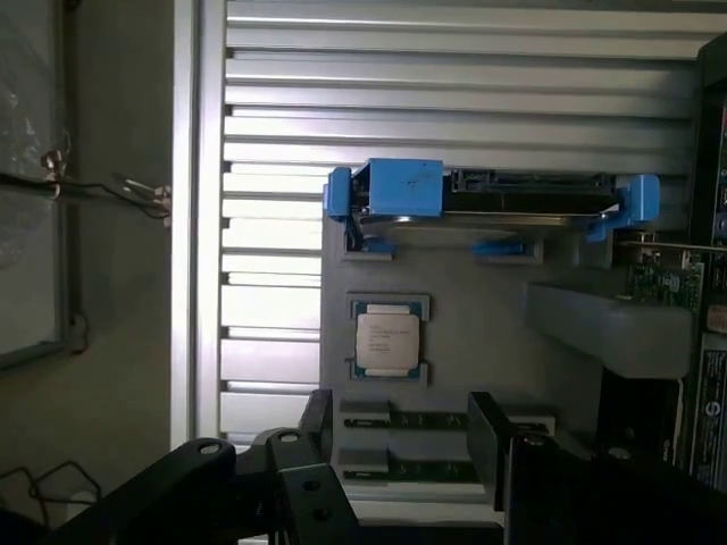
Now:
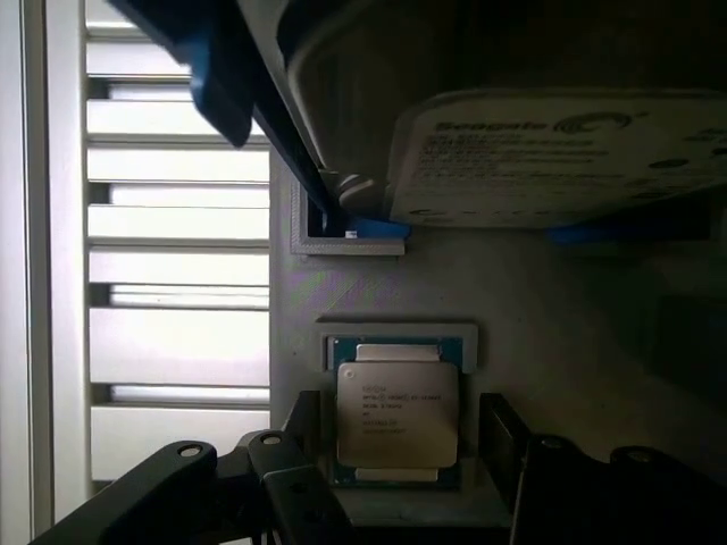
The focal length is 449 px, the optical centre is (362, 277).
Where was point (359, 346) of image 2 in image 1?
[368, 306]
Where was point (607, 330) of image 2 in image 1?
[498, 301]
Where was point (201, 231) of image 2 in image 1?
[284, 244]
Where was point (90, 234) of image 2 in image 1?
[223, 245]
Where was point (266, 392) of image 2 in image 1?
[317, 332]
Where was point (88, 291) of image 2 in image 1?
[220, 276]
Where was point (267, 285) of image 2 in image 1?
[320, 274]
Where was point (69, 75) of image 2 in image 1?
[214, 159]
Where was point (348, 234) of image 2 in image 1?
[363, 249]
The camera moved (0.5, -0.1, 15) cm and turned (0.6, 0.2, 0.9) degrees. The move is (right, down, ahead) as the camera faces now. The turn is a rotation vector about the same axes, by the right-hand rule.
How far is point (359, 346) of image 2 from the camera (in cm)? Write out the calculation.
Same point in image 1: (368, 306)
Lens distortion: small
Corrected for the turn = (368, 306) rotated by (-0.6, -0.2, -0.9) degrees = (367, 311)
Disparity in y = 311 - 346 = -35 px
Pixels from centre = 311 - 277 = 34 px
Depth = (focal length · move down - pixels from centre · move ahead) / disparity = (449 · (-0.1) - 34 · 15) / (-35) = (-44.9 - 510) / (-35) = -554.9 / (-35) = 15.9 cm
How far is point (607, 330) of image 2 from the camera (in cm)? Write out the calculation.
Same point in image 1: (498, 301)
Lens distortion: small
Corrected for the turn = (498, 301) rotated by (-0.6, -0.2, -0.9) degrees = (497, 304)
Disparity in x = 497 - 607 = -110 px
Pixels from centre = 497 - 362 = 135 px
Depth = (focal length · move right - pixels from centre · move ahead) / disparity = (449 · 0.5 - 135 · 15) / (-110) = (224.5 - 2025) / (-110) = -1800.5 / (-110) = 16.4 cm
